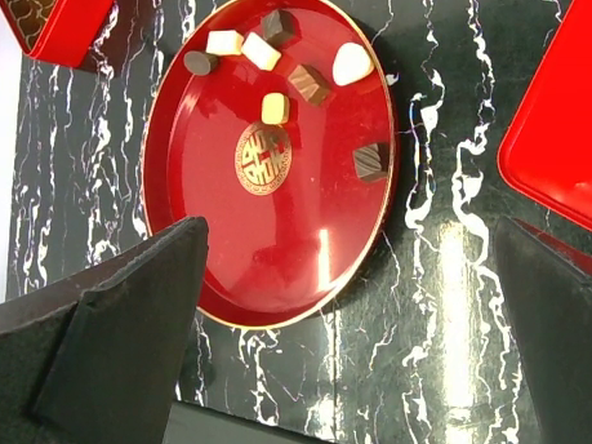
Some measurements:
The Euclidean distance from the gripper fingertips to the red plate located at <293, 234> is 299mm.
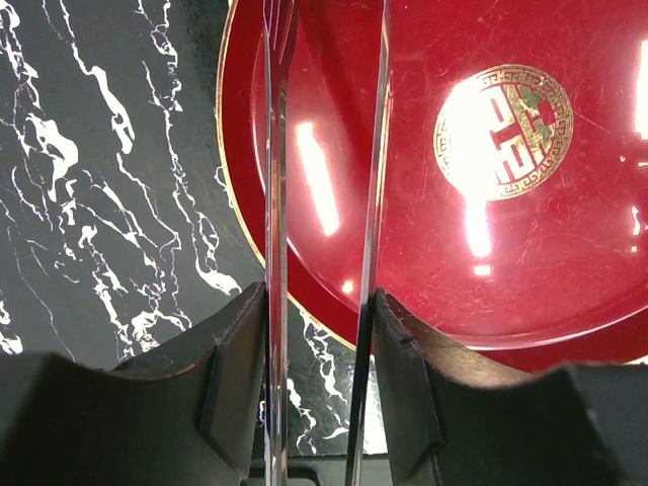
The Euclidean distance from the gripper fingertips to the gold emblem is 142mm.
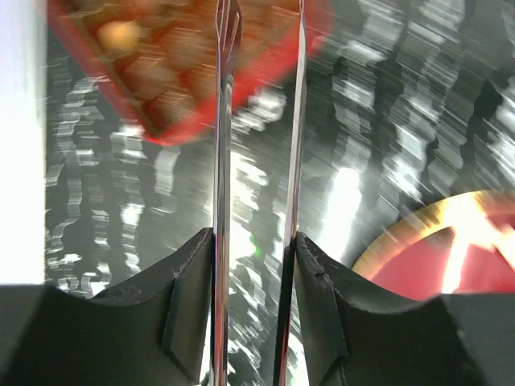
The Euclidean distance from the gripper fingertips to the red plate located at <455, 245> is 271mm.
